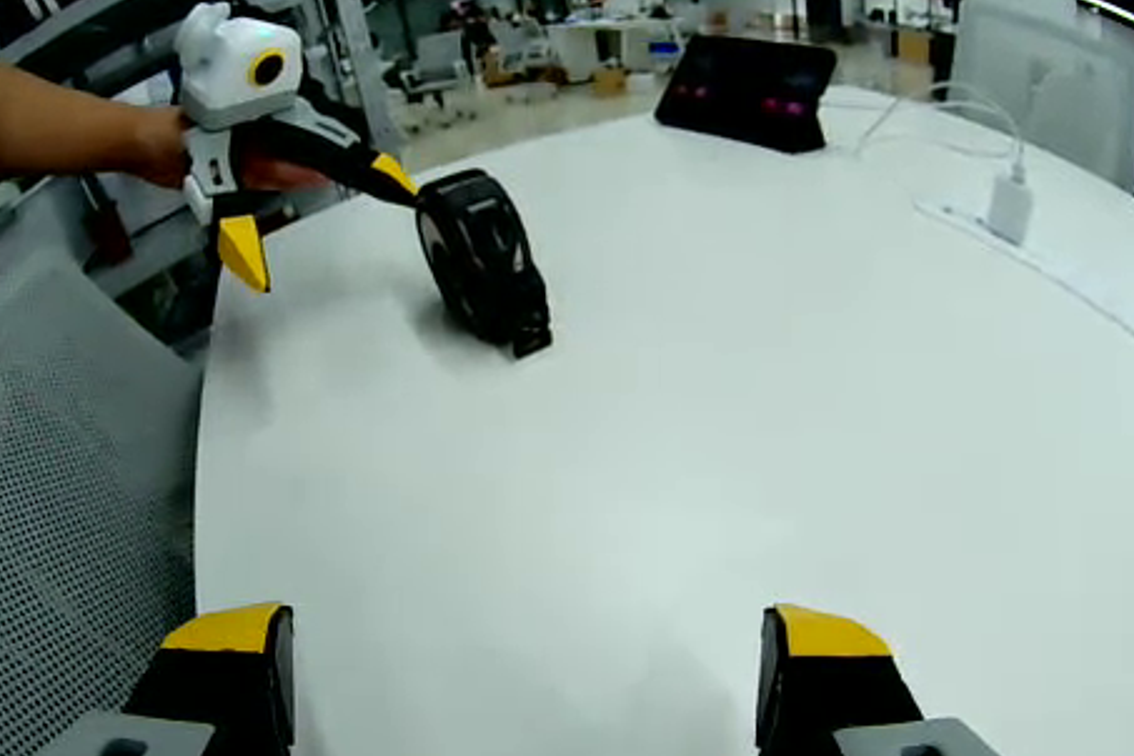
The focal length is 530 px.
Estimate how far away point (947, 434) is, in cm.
18.0
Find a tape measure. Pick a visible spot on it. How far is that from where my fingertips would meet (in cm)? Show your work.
Where the fingertips would meet: pixel (541, 591), depth ≈ 12.5 cm
Tape measure: pixel (474, 236), depth ≈ 26.9 cm
Forward = object depth − fingertip depth = 26.9 − 12.5 = 14.4 cm
Right of the fingertips ≈ -3.0 cm
Down from the fingertips ≈ -12.0 cm
Total distance = √(forward² + right² + down²) = √(14.4² + (-3.0)² + (-12.0)²) = 19.0 cm
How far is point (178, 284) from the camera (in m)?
1.52
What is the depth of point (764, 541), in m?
0.17
